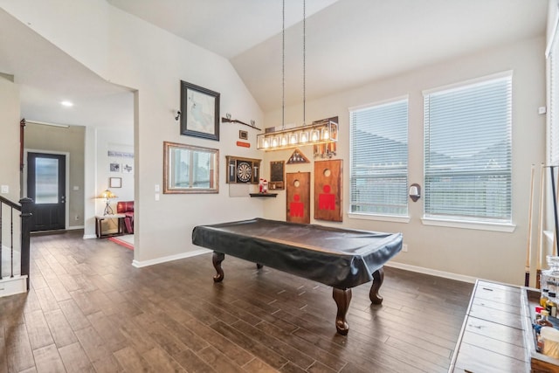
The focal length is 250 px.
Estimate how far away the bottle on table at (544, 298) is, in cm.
157.5
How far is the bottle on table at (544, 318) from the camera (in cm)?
146.0
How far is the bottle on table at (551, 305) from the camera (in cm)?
148.7
